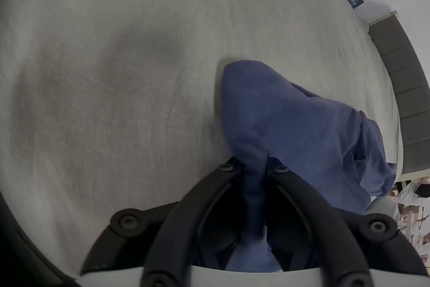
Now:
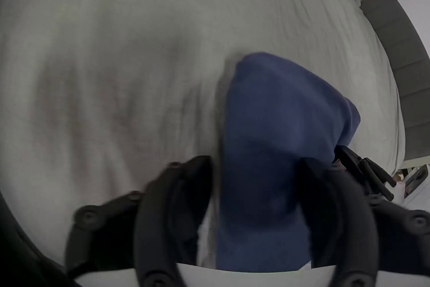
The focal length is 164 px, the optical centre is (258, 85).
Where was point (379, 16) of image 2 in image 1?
[385, 42]
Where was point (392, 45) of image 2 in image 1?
[395, 71]
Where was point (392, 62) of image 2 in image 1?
[394, 86]
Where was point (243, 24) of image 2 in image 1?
[322, 73]
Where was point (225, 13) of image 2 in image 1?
[314, 65]
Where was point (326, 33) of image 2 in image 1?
[354, 69]
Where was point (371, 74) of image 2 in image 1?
[378, 99]
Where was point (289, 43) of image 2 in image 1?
[340, 83]
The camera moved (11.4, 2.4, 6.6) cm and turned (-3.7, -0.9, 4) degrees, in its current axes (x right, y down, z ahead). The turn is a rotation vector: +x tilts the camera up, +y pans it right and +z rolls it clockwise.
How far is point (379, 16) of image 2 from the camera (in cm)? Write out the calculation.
Match in image 1: (385, 42)
Lens distortion: too large to triangulate
Estimated depth ≈ 83.8 cm
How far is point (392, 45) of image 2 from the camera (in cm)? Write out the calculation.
Match in image 1: (395, 71)
Lens distortion: too large to triangulate
Estimated depth ≈ 74.1 cm
